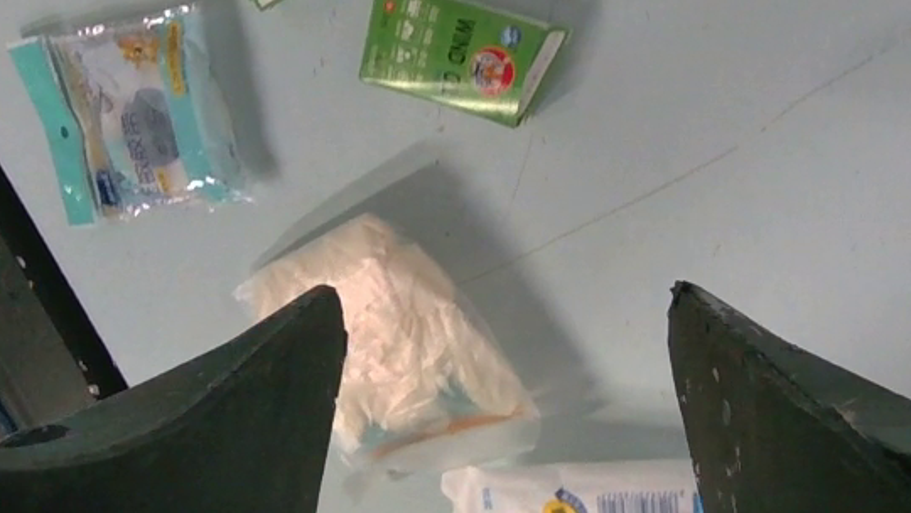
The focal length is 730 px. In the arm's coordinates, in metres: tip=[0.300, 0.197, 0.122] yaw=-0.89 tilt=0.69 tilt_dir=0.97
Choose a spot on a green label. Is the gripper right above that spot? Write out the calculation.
Green label: pixel (458, 53)
Spot straight below the gripper: (578, 196)
Offset right in the image ≈ -0.037 m
Offset up in the image ≈ 0.048 m
Image right, in the arm's axes = (cos(yaw), sin(yaw)) = (cos(-0.89), sin(-0.89)) = (0.629, -0.777)
Image up, in the arm's axes = (-sin(yaw), cos(yaw)) = (0.777, 0.629)
Move = offset right * image right + offset up * image up = -0.037 * (0.629, -0.777) + 0.048 * (0.777, 0.629) = (0.014, 0.059) m
Target = tip + move = (0.300, 0.197) + (0.014, 0.059) = (0.314, 0.256) m
Distance to move = sqrt(0.014^2 + 0.059^2) = 0.061 m
Lined up (within 0.02 m)? 0.061 >= 0.02, so no
